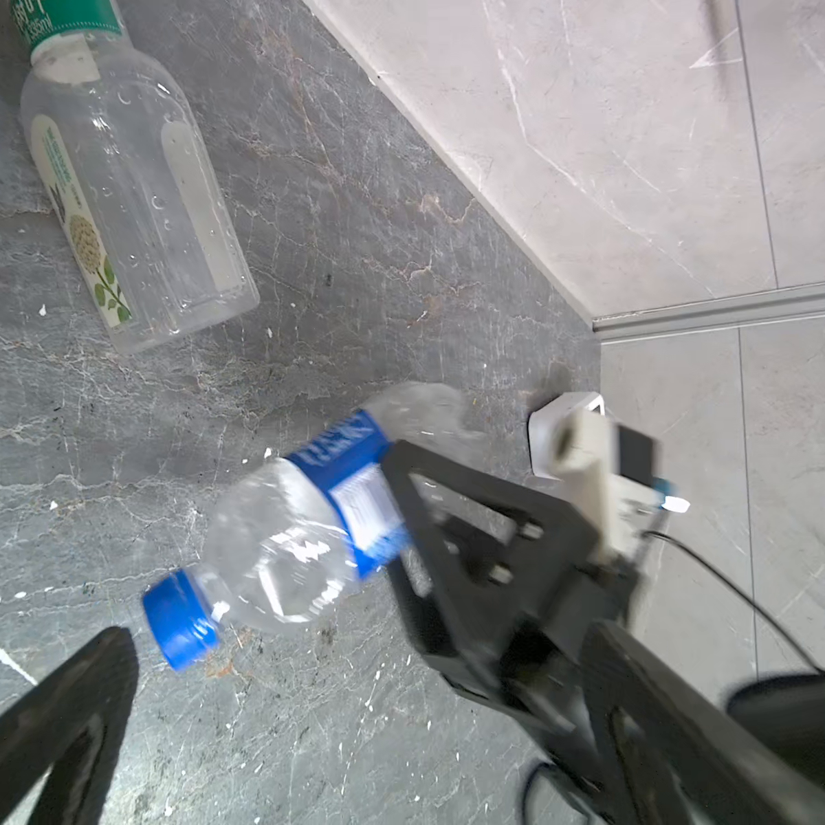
Checking alignment: is the blue-capped bottle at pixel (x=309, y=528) over 0.022 m off the gripper's pointing line?
Answer:
yes
Would moving the gripper ahead by 0.04 m carry its fingertips past the blue label?
Answer:
no
